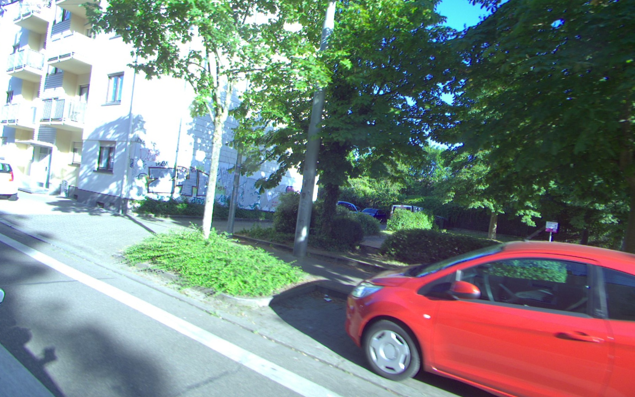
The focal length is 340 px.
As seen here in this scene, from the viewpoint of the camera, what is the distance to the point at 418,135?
8539mm

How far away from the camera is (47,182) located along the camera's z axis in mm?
17936

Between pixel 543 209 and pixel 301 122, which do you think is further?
pixel 543 209

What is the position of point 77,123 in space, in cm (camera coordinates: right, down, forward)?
(-1055, -318, 1537)

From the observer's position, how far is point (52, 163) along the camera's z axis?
17249 millimetres

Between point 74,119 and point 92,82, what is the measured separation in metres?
1.78

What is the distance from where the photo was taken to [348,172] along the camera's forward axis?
8.44 meters

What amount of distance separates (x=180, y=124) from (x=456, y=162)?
57.1 ft

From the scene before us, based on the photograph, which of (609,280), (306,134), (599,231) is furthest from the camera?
(599,231)

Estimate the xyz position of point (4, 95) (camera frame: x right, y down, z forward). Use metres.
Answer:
(-19.39, -6.15, 21.79)

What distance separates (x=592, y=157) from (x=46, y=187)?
22161 mm

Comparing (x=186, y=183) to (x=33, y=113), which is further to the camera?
(x=33, y=113)

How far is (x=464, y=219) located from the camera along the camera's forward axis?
113ft

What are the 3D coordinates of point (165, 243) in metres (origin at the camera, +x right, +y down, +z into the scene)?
(-2.67, 0.77, 6.06)

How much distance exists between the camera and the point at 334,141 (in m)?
8.12

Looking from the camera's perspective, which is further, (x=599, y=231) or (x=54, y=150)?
(x=599, y=231)

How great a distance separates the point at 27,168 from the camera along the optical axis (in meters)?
20.5

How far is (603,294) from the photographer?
2.56 m

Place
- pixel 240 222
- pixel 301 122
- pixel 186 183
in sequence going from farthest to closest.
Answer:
1. pixel 240 222
2. pixel 186 183
3. pixel 301 122

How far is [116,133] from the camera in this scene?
14.1 meters

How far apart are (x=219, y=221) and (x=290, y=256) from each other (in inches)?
328

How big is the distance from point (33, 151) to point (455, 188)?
2616cm

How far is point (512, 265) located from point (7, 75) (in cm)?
2915
